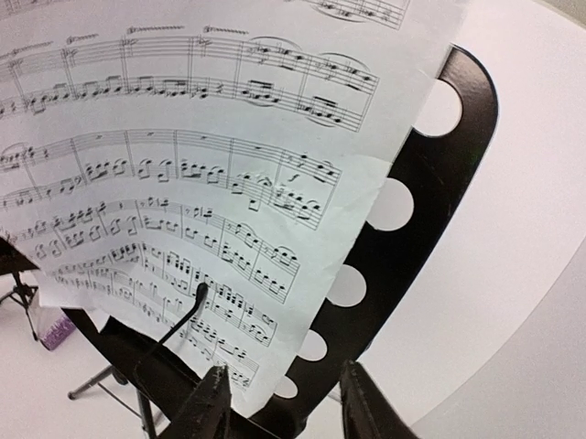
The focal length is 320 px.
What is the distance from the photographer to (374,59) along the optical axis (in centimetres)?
10.6

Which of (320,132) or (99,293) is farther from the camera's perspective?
(99,293)

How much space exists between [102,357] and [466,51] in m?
0.793

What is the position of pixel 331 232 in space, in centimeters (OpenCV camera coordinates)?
(1.9, 0.5, 13.4)

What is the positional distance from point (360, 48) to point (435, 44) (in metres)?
0.029

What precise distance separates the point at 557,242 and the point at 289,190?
51.6cm

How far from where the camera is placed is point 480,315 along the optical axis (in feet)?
1.608

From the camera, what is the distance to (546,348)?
35.0 centimetres

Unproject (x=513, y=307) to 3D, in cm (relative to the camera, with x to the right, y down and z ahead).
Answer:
(41.1, 15.9, 45.4)

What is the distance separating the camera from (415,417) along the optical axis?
0.624 metres

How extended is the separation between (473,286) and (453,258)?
0.068 metres

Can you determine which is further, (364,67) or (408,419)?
(408,419)

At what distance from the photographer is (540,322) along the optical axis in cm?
40.1

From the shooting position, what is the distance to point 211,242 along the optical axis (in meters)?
0.165

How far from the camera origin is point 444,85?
99mm

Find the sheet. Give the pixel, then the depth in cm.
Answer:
[184, 165], 15.0 cm

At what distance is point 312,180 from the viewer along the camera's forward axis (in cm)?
13.2

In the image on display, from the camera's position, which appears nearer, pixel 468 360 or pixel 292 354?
pixel 292 354
